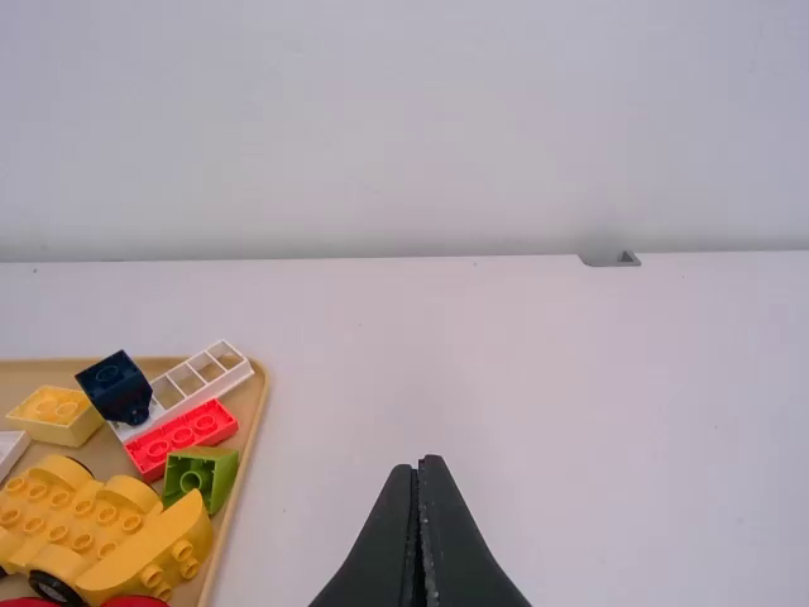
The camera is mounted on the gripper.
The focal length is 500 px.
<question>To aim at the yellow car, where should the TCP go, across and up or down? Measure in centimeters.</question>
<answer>16.1 centimetres left and 14.1 centimetres down.</answer>
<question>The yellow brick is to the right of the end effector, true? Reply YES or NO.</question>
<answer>NO.</answer>
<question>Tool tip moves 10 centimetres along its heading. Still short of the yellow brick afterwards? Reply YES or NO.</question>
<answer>YES.</answer>
